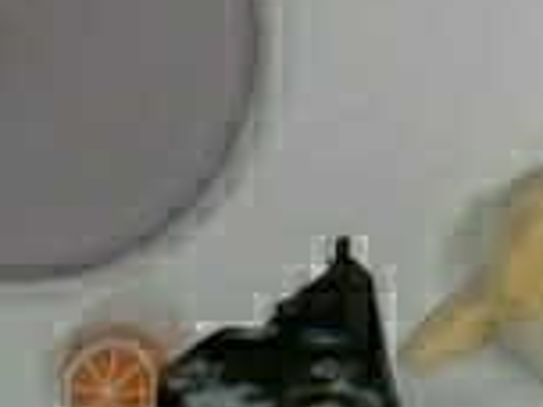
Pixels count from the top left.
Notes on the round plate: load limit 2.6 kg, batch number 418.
**Question:** i need the depth for the spot at (376, 30)
Measure in cm. No need to be exact. Just the number.
**Answer:** 56

**Question:** From where this photo was taken, how far away is the point near (519, 283) in cm? No need to be exact. Just the number.
**Answer:** 56

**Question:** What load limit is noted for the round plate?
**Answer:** The plate's noted load limit is 2.6 kg.

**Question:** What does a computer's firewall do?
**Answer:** A firewall monitors network traffic and blocks connections that its rules do not allow.

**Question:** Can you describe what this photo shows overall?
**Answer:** A dark gripper reaches in from the bottom over a pale, plain surface. A round lilac-grey plate is at the upper left, and an orange item with a citrus-slice pattern sits at the lower left. A smooth yellow object is partly visible at the right edge.

**Question:** Distance from the spot at (523, 151) to the point near (519, 283) in cm? No need to be exact. Just the number.
**Answer:** 7

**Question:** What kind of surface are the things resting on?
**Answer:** A plain, pale grey surface

**Question:** Is it more than 30cm from the camera to the spot at (133, 98)?
**Answer:** Yes

